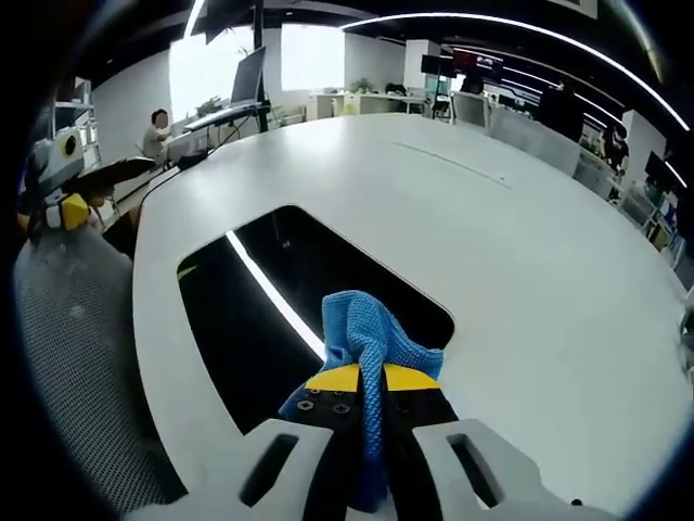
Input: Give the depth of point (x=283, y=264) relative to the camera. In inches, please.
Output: ~7.4 in
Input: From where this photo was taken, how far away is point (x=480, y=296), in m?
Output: ~0.171 m
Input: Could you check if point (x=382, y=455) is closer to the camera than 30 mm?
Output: nope
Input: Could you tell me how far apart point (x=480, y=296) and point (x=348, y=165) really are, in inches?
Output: ~11.9 in
